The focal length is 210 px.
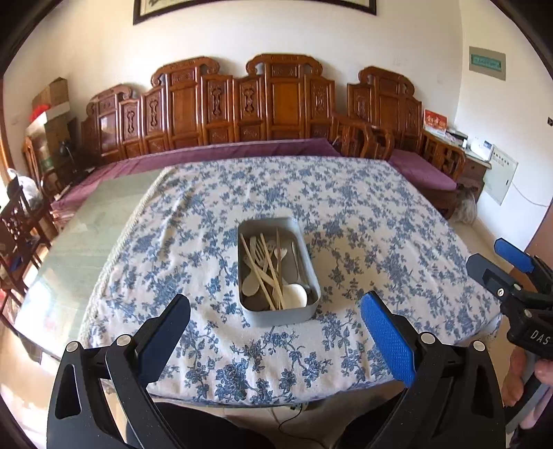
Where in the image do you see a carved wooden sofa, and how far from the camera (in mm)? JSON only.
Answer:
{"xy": [241, 110], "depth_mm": 1260}

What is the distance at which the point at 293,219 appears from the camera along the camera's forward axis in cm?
43.8

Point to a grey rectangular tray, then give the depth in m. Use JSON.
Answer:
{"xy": [276, 314], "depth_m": 0.292}

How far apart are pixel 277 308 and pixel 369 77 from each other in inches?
67.06

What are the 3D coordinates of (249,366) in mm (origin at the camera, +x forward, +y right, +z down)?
(268, -39, 193)

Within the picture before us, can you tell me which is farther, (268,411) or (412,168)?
(412,168)

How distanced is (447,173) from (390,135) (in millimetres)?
710

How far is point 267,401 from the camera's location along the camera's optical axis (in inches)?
9.12

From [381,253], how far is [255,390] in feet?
1.240

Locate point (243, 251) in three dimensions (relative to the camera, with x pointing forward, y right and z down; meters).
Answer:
(0.422, -0.066, 0.033)

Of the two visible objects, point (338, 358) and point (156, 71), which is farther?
point (156, 71)

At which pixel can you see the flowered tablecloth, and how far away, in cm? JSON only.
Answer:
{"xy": [363, 214], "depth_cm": 55.0}

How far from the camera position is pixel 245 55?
106.8 centimetres

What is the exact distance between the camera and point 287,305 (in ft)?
1.083

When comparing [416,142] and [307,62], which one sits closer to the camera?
[307,62]

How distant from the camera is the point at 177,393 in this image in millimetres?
222

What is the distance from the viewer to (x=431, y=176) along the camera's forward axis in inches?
40.09

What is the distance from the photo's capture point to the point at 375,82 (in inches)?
45.70

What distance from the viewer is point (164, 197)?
0.616 meters

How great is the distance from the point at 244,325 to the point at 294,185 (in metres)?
0.468
